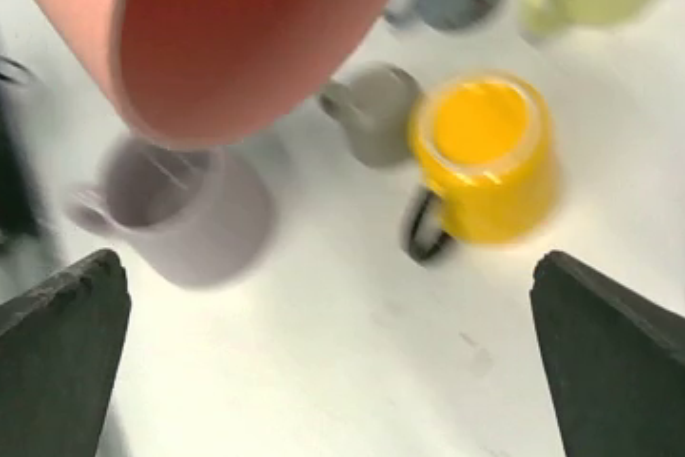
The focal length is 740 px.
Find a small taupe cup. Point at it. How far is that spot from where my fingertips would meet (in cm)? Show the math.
Where the fingertips would meet: pixel (330, 268), depth ~ 14.9 cm
Small taupe cup: pixel (370, 107), depth ~ 50.8 cm
Forward = object depth - fingertip depth = 50.8 - 14.9 = 35.9 cm
Right of the fingertips ~ 2.3 cm
Down from the fingertips ~ -6.7 cm
Straight-line distance = sqrt(forward**2 + right**2 + down**2) = sqrt(35.9**2 + 2.3**2 + (-6.7)**2) = 36.6 cm
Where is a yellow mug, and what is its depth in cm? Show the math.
Location: (480, 128)
Edge pixels: (481, 73), (481, 242)
Apparent size = 242 - 73 = 169 px
True size ~ 10.8 cm
Depth = focal length * true size / apparent size = 740 * 10.8 / 169 = 47.3 cm
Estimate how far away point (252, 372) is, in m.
0.496
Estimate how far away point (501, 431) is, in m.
0.435
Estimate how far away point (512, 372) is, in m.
0.449
